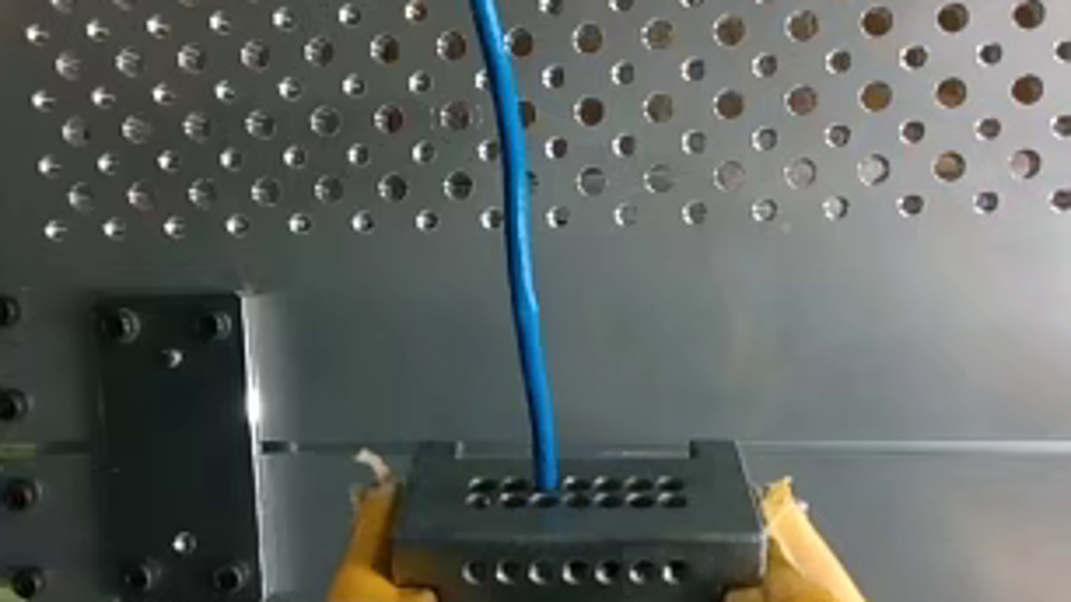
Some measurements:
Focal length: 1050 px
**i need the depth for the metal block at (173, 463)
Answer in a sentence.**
The depth is 33.4 centimeters.

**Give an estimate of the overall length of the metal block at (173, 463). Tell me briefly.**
9.6 centimeters end to end.

